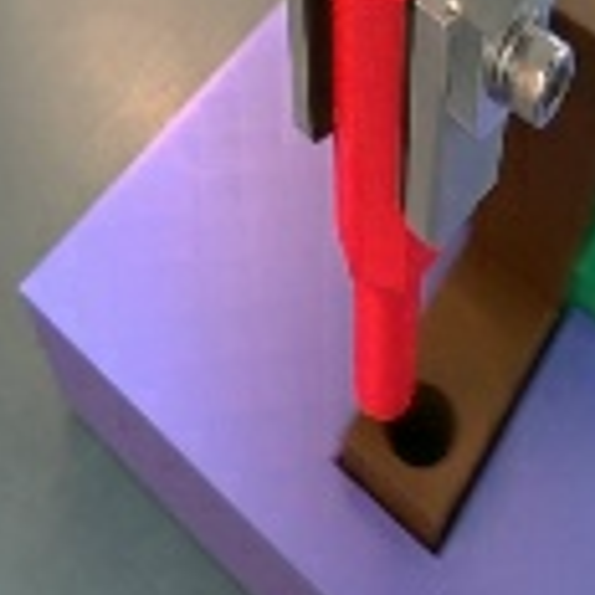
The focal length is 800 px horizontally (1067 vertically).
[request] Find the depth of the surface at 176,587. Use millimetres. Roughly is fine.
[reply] 254 millimetres
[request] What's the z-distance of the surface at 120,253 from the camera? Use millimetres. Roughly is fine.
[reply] 243 millimetres
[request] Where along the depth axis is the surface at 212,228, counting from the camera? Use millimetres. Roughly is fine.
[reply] 247 millimetres
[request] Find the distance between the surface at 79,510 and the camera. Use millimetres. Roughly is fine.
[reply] 266 millimetres
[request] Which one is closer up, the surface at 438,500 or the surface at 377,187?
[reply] The surface at 377,187
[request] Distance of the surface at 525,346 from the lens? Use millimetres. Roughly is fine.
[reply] 214 millimetres
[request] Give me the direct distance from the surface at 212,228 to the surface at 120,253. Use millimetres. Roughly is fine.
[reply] 28 millimetres
